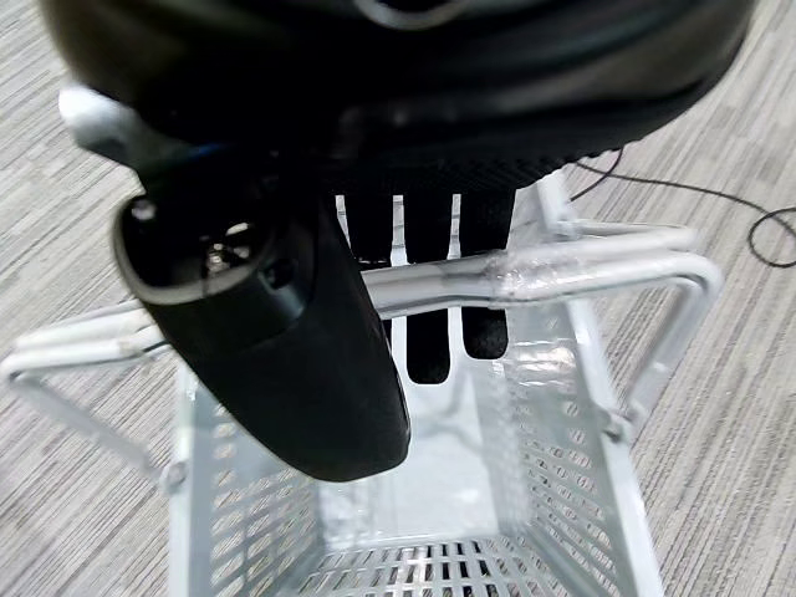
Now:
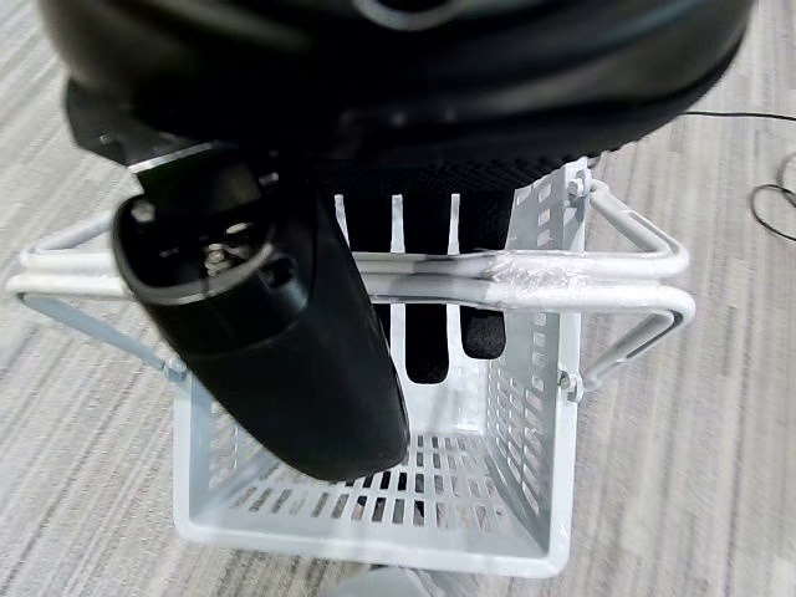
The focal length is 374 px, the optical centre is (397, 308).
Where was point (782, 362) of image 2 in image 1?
out of view
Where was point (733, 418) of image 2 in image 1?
out of view
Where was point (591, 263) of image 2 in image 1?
moved
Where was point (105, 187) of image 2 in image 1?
hidden
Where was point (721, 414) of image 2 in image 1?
out of view
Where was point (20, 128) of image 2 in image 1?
hidden
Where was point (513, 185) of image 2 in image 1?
on the gripper
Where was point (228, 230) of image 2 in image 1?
on the gripper
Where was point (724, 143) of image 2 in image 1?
out of view
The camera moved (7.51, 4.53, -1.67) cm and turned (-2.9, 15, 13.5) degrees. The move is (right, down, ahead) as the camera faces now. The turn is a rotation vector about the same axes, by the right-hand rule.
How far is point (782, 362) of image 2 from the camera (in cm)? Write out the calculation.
In image 1: out of view, so can't triangulate
Depth ≈ 66.3 cm
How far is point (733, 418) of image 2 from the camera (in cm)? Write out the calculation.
In image 1: out of view, so can't triangulate
Depth ≈ 62.5 cm
